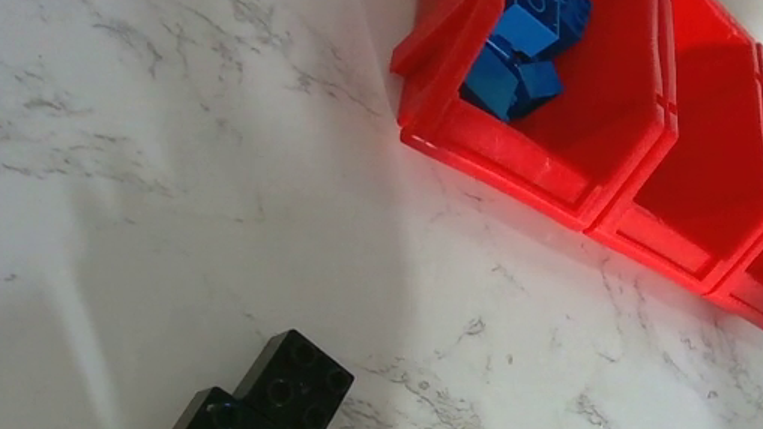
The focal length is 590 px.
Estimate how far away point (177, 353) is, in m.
0.205
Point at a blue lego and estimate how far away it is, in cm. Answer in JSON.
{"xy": [540, 84], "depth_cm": 31.4}
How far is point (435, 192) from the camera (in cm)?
29.7
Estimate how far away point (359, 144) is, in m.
0.274
